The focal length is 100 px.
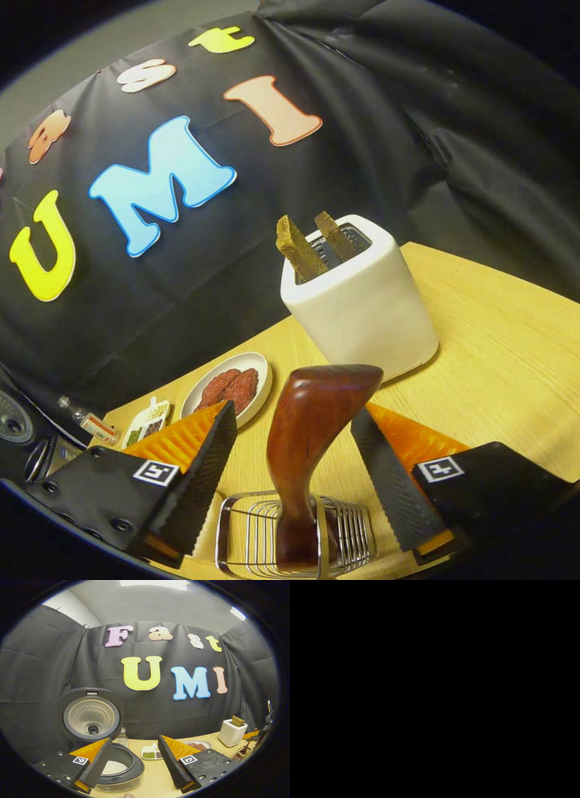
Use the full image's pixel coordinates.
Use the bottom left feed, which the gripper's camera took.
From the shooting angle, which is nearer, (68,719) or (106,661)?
(68,719)

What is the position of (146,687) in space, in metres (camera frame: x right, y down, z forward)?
(0.011, -0.015, 0.774)

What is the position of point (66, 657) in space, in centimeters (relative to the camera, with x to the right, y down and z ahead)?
(-76.6, -37.0, 66.9)

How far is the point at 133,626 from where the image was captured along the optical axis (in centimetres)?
92.2

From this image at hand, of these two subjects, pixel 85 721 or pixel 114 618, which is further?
pixel 114 618

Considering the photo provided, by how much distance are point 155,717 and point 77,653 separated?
1093 mm

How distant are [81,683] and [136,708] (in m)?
0.553

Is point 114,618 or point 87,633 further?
point 114,618

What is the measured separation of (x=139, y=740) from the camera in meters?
0.680

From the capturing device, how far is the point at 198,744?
18.79 inches

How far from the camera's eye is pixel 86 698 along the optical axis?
0.259 m

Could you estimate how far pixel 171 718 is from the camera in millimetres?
754

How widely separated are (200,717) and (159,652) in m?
0.795

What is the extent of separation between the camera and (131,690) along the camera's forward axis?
0.777 meters

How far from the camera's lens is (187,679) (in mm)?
786

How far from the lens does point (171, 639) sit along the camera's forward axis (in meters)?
0.858

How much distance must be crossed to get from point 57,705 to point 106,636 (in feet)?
3.138

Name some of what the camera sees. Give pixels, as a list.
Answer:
- rice cooker (120, 770)
